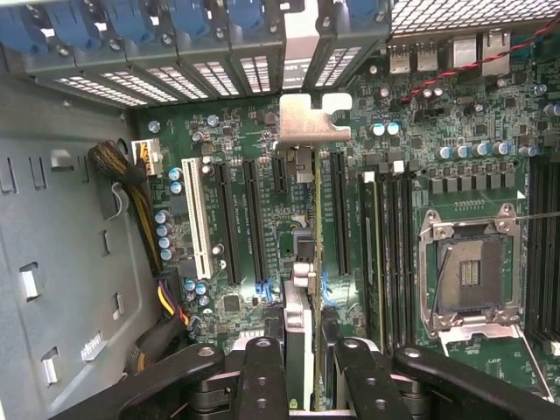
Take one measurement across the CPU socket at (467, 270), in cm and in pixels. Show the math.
True size ≈ 7.7 cm
Opposite edges: (418, 274), (519, 267)
Apparent size = sqrt((519 - 418)^2 + (274 - 267)^2) = 101 px
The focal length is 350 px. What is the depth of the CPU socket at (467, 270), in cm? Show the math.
Distance from the camera = focal length * true size / apparent size = 350 * 7.7 / 101 = 26.7 cm
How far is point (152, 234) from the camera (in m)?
0.245
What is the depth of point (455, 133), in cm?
24.1
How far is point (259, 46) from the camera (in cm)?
13.3
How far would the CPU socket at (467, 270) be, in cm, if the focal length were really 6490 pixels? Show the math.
Distance from the camera = focal length * true size / apparent size = 6490 * 7.7 / 101 = 494.8 cm
